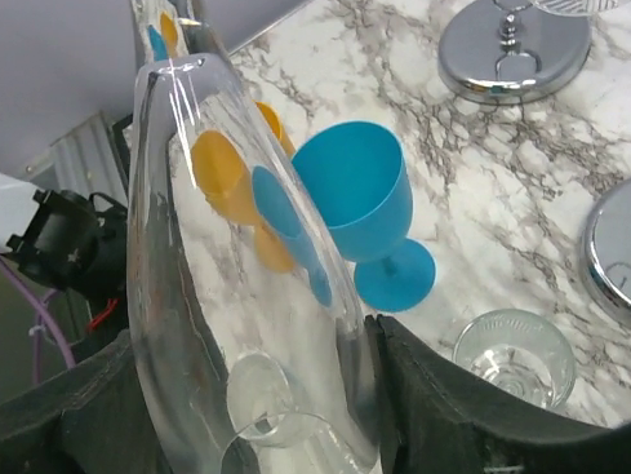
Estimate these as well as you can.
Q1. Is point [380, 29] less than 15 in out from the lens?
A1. no

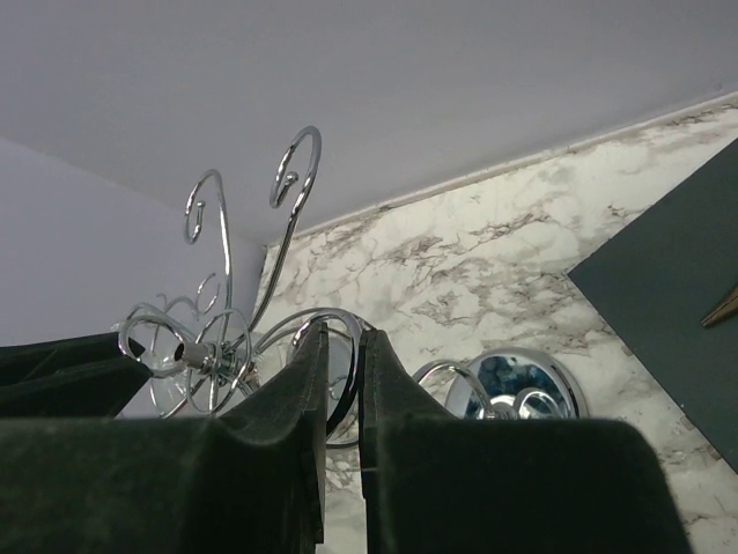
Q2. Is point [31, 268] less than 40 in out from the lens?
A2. yes

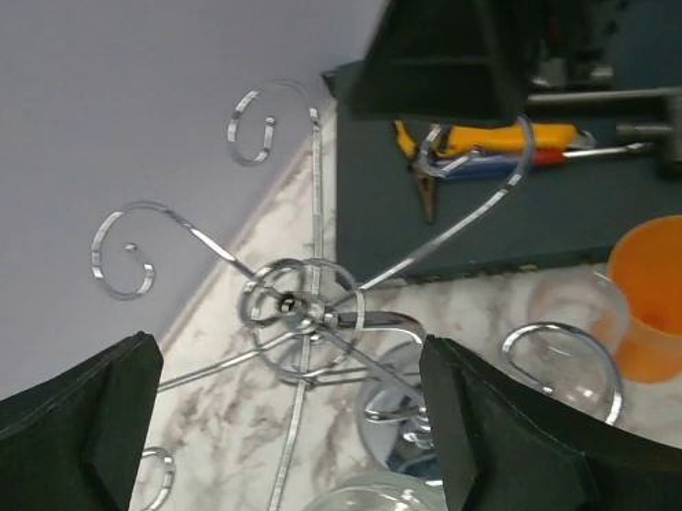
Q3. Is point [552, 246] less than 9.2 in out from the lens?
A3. no

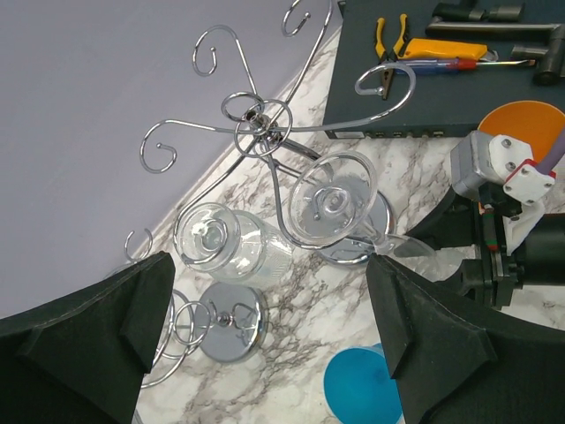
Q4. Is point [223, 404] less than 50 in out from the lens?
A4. yes

